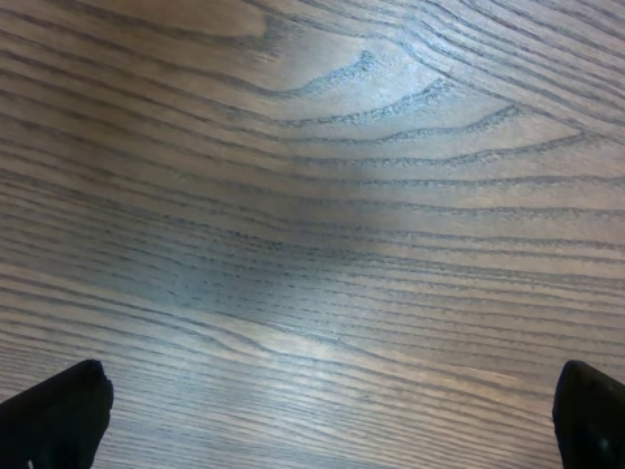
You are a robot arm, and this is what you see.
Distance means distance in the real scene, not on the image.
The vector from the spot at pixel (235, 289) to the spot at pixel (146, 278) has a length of 4 cm.
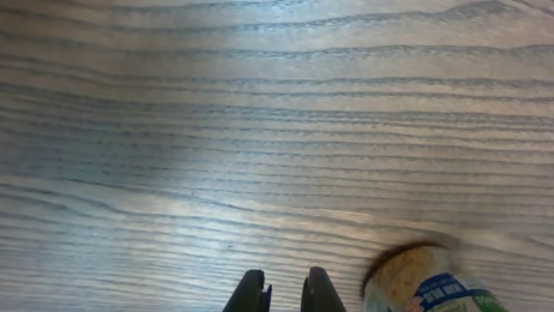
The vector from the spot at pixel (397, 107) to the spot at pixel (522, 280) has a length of 18 cm.
